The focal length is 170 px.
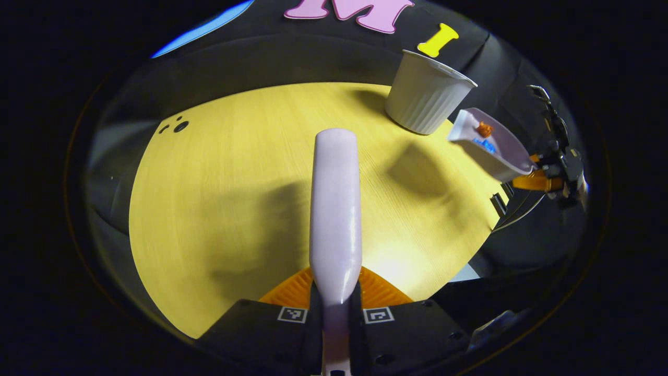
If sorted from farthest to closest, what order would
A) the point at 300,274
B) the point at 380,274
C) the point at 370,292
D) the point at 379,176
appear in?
the point at 379,176 > the point at 380,274 > the point at 300,274 > the point at 370,292

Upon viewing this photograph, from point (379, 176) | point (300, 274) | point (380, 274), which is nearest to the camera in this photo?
point (300, 274)

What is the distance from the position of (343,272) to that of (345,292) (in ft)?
0.059

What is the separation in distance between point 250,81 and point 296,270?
0.579 meters

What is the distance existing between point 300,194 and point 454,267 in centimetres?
32.1

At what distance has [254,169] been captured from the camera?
258mm

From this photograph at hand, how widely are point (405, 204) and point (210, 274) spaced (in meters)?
0.340

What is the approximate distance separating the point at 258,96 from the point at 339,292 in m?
0.533

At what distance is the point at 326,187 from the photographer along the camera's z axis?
12.3 cm

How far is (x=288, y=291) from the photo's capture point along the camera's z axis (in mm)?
95

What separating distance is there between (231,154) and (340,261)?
28.8cm

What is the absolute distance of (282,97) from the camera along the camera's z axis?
38.5 centimetres

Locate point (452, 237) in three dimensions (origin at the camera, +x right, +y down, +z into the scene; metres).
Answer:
(0.228, 0.100, 0.253)

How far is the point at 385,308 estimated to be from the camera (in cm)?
6.7

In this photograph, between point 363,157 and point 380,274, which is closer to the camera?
point 380,274

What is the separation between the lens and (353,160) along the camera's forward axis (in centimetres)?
13.4

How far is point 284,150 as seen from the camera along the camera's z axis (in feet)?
0.948

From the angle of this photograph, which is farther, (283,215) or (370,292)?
(283,215)

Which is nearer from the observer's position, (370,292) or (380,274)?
(370,292)

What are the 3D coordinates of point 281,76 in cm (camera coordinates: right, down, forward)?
(-16.9, -42.1, 39.3)

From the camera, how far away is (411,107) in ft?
1.089

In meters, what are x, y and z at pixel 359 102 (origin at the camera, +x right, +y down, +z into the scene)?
(0.076, -0.305, 0.428)

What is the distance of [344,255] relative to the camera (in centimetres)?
10.5
